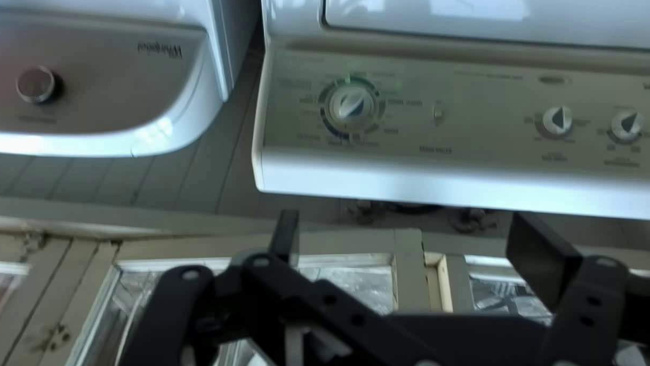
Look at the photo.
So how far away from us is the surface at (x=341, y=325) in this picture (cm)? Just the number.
8.3

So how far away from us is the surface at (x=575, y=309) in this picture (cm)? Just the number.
8.8

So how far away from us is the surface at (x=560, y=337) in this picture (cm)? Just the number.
7.7

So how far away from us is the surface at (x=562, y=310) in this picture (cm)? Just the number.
8.8

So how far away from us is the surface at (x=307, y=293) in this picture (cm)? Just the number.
9.4

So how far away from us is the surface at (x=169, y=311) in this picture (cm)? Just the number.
9.4

